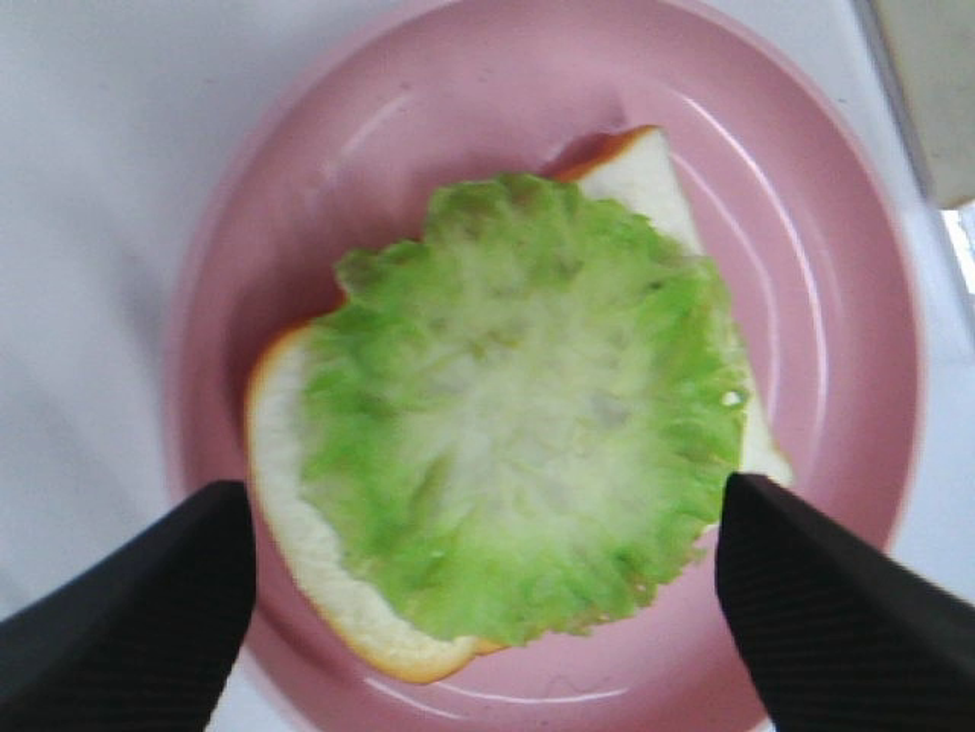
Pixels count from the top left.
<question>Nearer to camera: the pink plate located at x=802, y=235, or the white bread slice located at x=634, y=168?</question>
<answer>The white bread slice</answer>
